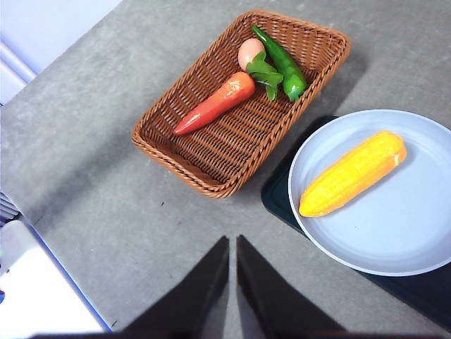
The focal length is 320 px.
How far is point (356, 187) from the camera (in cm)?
34.5
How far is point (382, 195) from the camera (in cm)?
36.3
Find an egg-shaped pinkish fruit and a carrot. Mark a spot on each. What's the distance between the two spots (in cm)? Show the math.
Egg-shaped pinkish fruit: pixel (251, 47), depth ~ 47.8 cm
Carrot: pixel (238, 87), depth ~ 45.5 cm
Gap across the image ~ 6.9 cm
Depth gap = 47.8 - 45.5 = 2.3 cm
Total distance = sqrt(gap across the image**2 + depth gap**2) = sqrt(6.9**2 + 2.3**2) = 7.3 cm
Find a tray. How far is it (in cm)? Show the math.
Position in the image: (215, 159)
Opposite edges: (174, 173), (300, 19)
Size in the image = sqrt((300 - 174)**2 + (173 - 19)**2) = 199 px
Physical size ~ 28.6 cm
Depth = focal length * physical size / size in the image = 320 * 28.6 / 199 = 46.0 cm
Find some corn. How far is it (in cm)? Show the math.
Position in the image: (375, 158)
Opposite edges: (300, 211), (402, 138)
Size in the image = sqrt((402 - 300)**2 + (211 - 138)**2) = 125 px
Physical size ~ 13.5 cm
Depth = focal length * physical size / size in the image = 320 * 13.5 / 125 = 34.6 cm
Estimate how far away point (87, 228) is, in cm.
46.6
